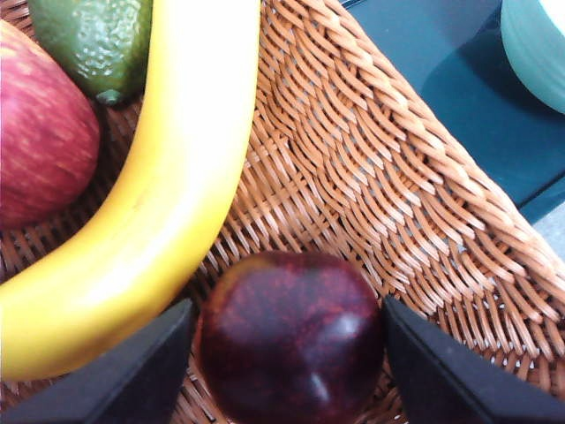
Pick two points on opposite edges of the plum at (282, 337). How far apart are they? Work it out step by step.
True size ≈ 5.4 cm
Opposite edges: (197, 337), (383, 337)
Size in pixels = 383 - 197 = 186 px
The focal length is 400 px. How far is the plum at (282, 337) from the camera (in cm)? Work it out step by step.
Distance = focal length · true size / size in pixels = 400 · 5.4 / 186 = 11.6 cm
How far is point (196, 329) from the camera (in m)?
0.133
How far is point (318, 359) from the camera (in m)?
0.105
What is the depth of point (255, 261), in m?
0.124
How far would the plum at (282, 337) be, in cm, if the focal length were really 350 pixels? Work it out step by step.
Distance = focal length · true size / size in pixels = 350 · 5.4 / 186 = 10.2 cm
